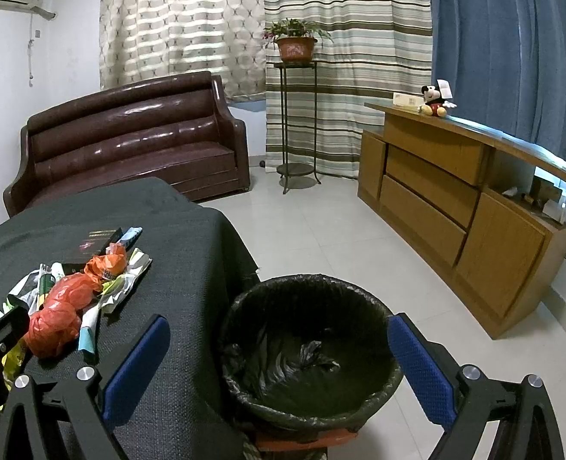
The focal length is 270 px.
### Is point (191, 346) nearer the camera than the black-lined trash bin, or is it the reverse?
Point (191, 346).

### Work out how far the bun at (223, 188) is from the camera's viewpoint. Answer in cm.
I don't see the bun anywhere in the frame.

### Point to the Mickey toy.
(434, 100)

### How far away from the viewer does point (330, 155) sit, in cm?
204.1 centimetres.

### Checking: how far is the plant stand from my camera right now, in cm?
199.4 centimetres.

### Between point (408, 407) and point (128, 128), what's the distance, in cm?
242.5 centimetres.

